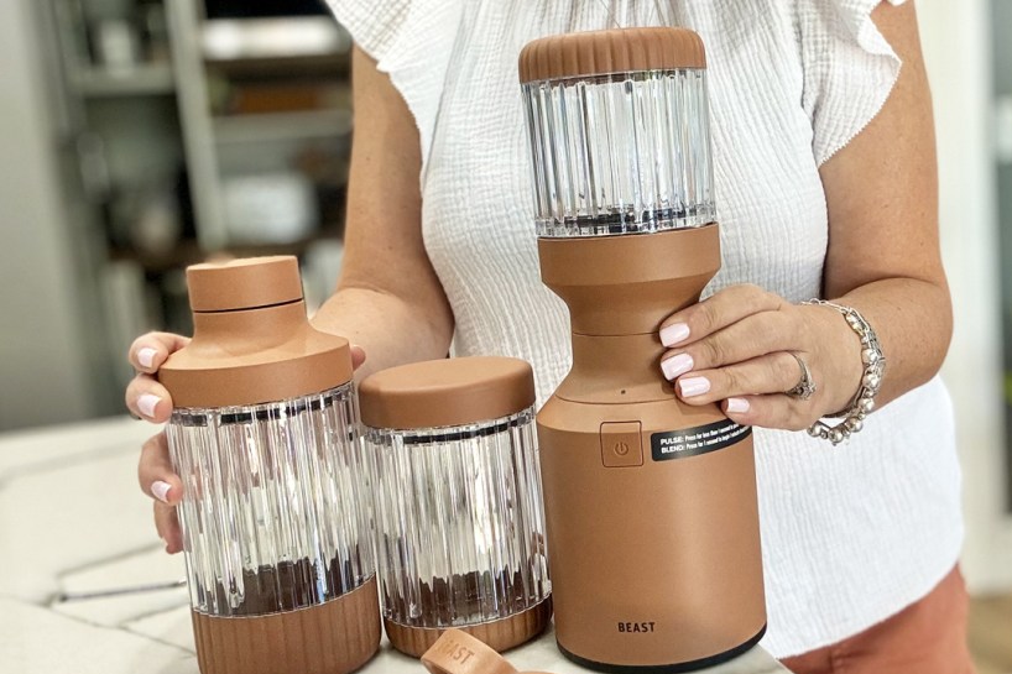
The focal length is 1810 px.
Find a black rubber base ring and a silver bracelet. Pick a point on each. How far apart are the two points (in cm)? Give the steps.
Black rubber base ring: at (663, 668), depth: about 89.1 cm
Silver bracelet: at (865, 385), depth: about 96.3 cm
Gap across the image: about 17.9 cm
Depth gap = 96.3 - 89.1 = 7.2 cm
Distance = sqrt(gap across the image^2 + depth gap^2) = sqrt(17.9^2 + 7.2^2) = 19.3 cm
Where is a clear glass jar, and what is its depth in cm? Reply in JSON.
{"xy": [269, 482], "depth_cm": 91.7}
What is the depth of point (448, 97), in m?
1.145
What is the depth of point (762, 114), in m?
1.078
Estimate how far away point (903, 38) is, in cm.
107.1
